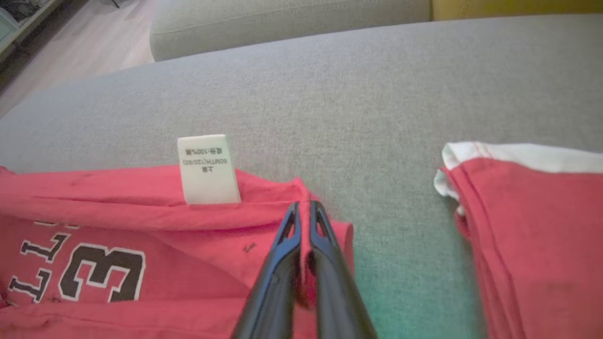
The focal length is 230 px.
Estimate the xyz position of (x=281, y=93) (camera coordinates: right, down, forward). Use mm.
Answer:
(-19, -88, 217)

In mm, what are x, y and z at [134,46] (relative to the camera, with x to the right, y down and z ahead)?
(-875, -742, 1179)

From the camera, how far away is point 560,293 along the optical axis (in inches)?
3.07

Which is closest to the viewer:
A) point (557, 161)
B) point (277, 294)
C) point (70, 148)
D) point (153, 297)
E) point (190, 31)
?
point (277, 294)

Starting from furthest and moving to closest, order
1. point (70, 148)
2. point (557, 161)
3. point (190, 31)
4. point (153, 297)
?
point (190, 31), point (70, 148), point (153, 297), point (557, 161)

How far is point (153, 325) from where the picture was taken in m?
0.132

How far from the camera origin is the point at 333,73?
21.8 centimetres

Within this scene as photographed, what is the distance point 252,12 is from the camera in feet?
1.286

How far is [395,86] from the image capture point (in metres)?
0.193

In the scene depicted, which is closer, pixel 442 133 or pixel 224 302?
pixel 224 302

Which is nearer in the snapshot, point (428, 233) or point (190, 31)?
point (428, 233)

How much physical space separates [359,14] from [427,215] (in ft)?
1.225

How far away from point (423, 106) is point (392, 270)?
4.98 inches

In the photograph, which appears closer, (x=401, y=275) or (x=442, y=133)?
(x=401, y=275)

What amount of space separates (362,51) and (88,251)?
0.293 m

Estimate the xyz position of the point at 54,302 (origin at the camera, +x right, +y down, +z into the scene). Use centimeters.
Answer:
(-17.9, 8.2, 15.8)

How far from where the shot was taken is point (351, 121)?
18.3 centimetres

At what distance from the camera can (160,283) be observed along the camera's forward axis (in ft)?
0.484

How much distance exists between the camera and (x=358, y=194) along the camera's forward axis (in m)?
0.153

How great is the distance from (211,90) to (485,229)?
0.847 feet

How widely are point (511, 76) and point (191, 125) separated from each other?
0.279 meters

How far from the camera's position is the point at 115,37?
4.237ft

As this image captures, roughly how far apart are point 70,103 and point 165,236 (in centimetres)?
33.4
